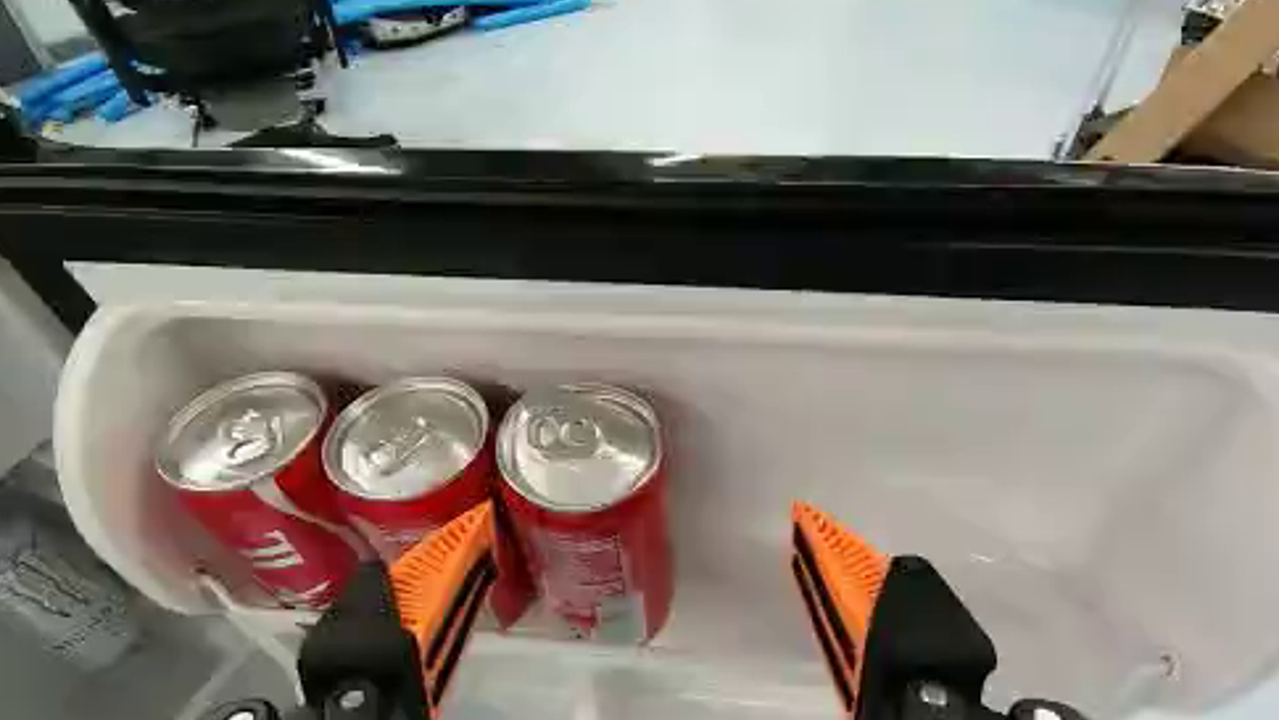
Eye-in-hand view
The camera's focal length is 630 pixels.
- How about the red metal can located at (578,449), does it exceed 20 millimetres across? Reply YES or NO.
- YES
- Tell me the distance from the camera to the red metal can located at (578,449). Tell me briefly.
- 198 millimetres.
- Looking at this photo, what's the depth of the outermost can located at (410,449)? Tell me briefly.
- 203 millimetres.
